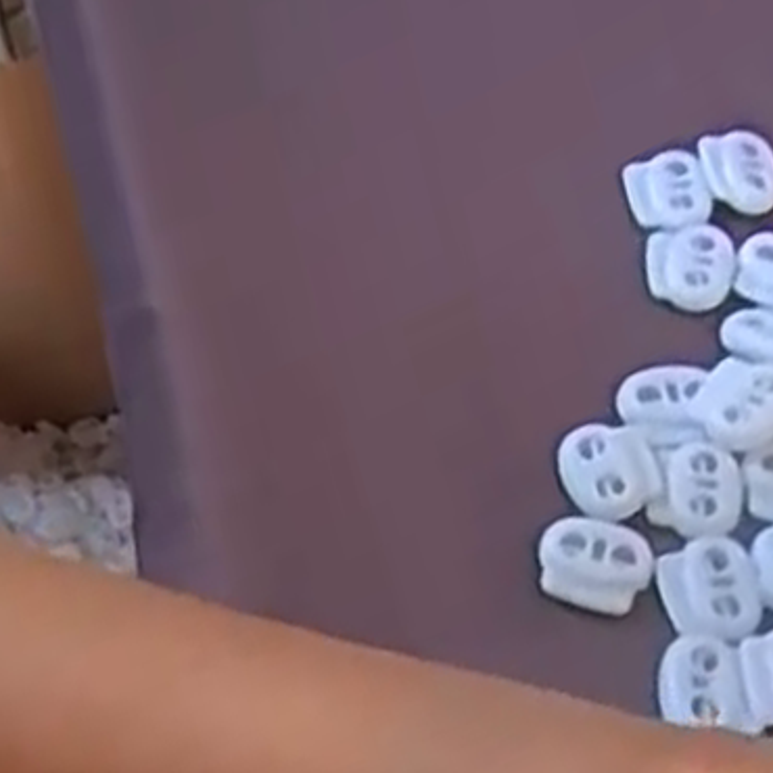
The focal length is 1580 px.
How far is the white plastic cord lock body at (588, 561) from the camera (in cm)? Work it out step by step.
Edge pixels: (538, 567), (654, 567)
Physical size ≈ 2.4 cm
Size in the image = 654 − 538 = 116 px
Distance from the camera = focal length × physical size ÷ size in the image = 1580 × 2.4 ÷ 116 = 32.7 cm
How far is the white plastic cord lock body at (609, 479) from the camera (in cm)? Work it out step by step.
Edge pixels: (557, 474), (661, 474)
Physical size ≈ 2.2 cm
Size in the image = 661 − 557 = 104 px
Distance from the camera = focal length × physical size ÷ size in the image = 1580 × 2.2 ÷ 104 = 33.4 cm
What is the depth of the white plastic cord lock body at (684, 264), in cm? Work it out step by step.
Edge pixels: (644, 266), (736, 266)
Physical size ≈ 2.1 cm
Size in the image = 736 − 644 = 92 px
Distance from the camera = focal length × physical size ÷ size in the image = 1580 × 2.1 ÷ 92 = 36.1 cm
